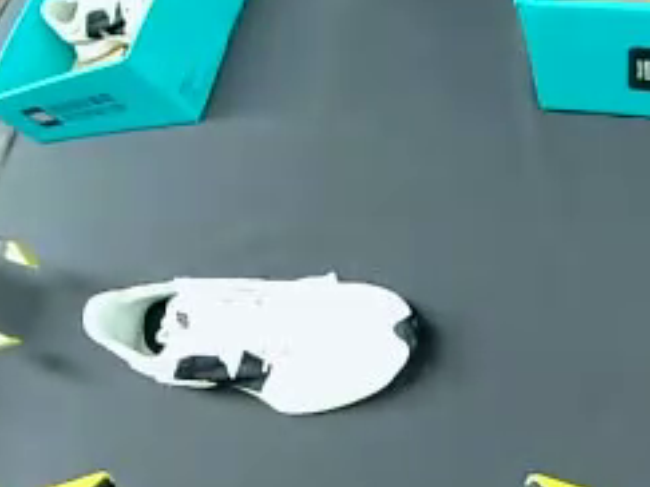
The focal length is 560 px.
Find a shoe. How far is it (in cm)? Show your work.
Position in the image: (308, 346)
Edges: (249, 279), (253, 394)
Apparent span = sqrt((253 - 249)**2 + (394 - 279)**2) = 115 px
Actual span ~ 10.1 cm
Depth = focal length * actual span / apparent span = 560 * 10.1 / 115 = 49.2 cm
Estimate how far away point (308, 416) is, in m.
0.486
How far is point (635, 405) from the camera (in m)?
0.369
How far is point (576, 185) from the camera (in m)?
0.434
